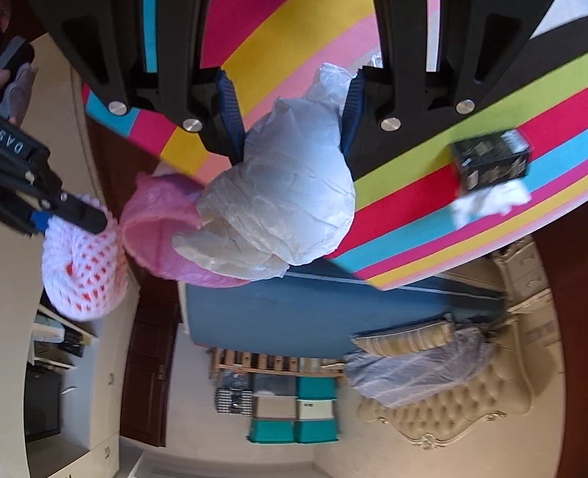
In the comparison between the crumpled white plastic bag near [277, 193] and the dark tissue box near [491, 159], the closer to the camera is the crumpled white plastic bag.
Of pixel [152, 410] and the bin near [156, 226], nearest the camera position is the bin near [156, 226].
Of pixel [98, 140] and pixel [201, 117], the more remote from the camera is pixel [98, 140].
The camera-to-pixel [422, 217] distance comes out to 30.2cm.
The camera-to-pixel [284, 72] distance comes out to 16.6cm.
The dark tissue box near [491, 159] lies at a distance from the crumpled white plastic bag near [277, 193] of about 20.2cm.
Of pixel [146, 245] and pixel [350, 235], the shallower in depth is pixel [350, 235].
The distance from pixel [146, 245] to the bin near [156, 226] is 4.6cm.
